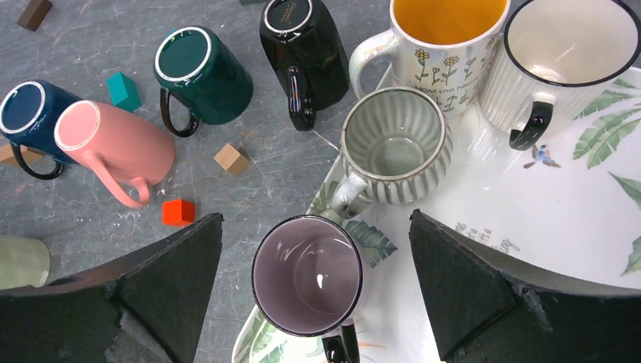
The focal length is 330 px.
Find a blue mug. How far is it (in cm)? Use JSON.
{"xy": [36, 101], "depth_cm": 38.5}
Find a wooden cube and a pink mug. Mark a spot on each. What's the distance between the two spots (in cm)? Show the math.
Wooden cube: pixel (230, 159), depth: about 37.1 cm
Pink mug: pixel (107, 139), depth: about 33.7 cm
Gap in the image plane: about 12.0 cm
Depth gap = 37.1 - 33.7 = 3.4 cm
Total distance = sqrt(gap in the image plane^2 + depth gap^2) = sqrt(12.0^2 + 3.4^2) = 12.5 cm
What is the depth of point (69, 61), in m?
0.522
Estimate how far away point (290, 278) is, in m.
0.299
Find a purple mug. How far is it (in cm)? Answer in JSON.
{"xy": [310, 268], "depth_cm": 32.9}
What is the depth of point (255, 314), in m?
0.325
